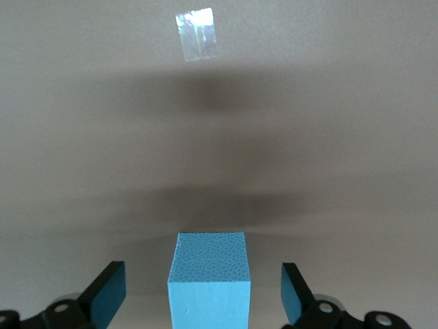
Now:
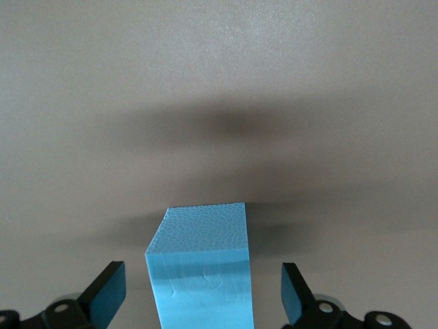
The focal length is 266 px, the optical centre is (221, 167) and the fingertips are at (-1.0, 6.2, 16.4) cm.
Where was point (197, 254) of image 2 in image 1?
[210, 284]
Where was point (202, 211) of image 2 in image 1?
[209, 239]
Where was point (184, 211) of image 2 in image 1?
[193, 238]
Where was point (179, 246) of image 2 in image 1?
[195, 276]
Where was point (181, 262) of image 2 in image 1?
[196, 289]
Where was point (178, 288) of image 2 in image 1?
[192, 307]
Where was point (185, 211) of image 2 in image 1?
[194, 238]
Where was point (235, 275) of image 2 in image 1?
[238, 299]
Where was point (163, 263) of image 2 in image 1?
[182, 290]
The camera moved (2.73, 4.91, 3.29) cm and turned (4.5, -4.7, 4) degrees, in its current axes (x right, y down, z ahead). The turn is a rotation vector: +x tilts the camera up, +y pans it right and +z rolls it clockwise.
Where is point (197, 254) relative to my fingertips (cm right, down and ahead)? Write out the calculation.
Same point in image 1: (210, 284)
Lens distortion: small
With the camera's turn undone = (210, 284) rotated by (-4.5, 4.7, -4) degrees = (241, 310)
Parallax in y = 310 - 254 = 56 px
Pixels from centre = 310 - 167 = 143 px
Depth = (focal length · move down - pixels from centre · move ahead) / parallax = (266 · 4.91 - 143 · 3.29) / 56 = (1306.06 - 470.47) / 56 = 835.59 / 56 = 14.9 cm
Right of the camera = (x - centre x) · depth / focal length = (197 - 221) · 14.9 / 266 = -1.3 cm
Down from the camera = (y - centre y) · depth / focal length = (254 - 167) · 14.9 / 266 = 4.9 cm
Offset = (right, down, depth) - fingertips = (-1.3, 4.9, 14.9) - (-1.0, 6.2, 16.4) = (-0.3, -1.3, -1.5) cm
Would closing now pinch that exact spot? maybe
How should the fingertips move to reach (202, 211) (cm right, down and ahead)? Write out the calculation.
Same point in image 1: (209, 239)
Lens distortion: small
With the camera's turn undone = (209, 239) rotated by (-4.5, 4.7, -4) degrees = (237, 262)
Parallax in y = 262 - 211 = 51 px
Pixels from centre = 262 - 167 = 95 px
Depth = (focal length · move down - pixels from centre · move ahead) / parallax = (266 · 4.91 - 95 · 3.29) / 51 = (1306.06 - 312.55) / 51 = 993.51 / 51 = 19.5 cm
Right of the camera = (x - centre x) · depth / focal length = (202 - 221) · 19.5 / 266 = -1.4 cm
Down from the camera = (y - centre y) · depth / focal length = (211 - 167) · 19.5 / 266 = 3.2 cm
Offset = (right, down, depth) - fingertips = (-1.4, 3.2, 19.5) - (-1.0, 6.2, 16.4) = (-0.4, -3.0, 3.1) cm
Would closing now pinch that exact spot? no
